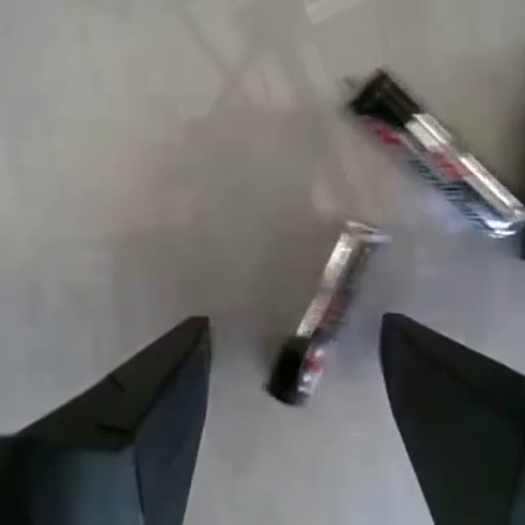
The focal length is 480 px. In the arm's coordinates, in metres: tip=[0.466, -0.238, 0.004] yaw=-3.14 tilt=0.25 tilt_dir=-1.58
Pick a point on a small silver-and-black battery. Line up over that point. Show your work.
Small silver-and-black battery: pixel (318, 317)
Where the gripper would land: (296, 340)
Offset right in the picture ≈ 0.005 m
Offset up in the picture ≈ 0.007 m
Picture right, in the arm's axes = (cos(yaw), sin(yaw)) = (cos(-3.14), sin(-3.14)) = (-1.000, -0.002)
Picture up, in the arm's axes = (-sin(yaw), cos(yaw)) = (0.002, -1.000)
Move = offset right · picture right + offset up · picture up = 0.005 · (-1.000, -0.002) + 0.007 · (0.002, -1.000) = (-0.005, -0.007) m
New position = tip + move = (0.466, -0.238) + (-0.005, -0.007) = (0.461, -0.245) m
Distance to move = √((-0.005)² + (-0.007)²) = 0.009 m
Lined up already (within 0.02 m)? 0.009 < 0.02, so yes
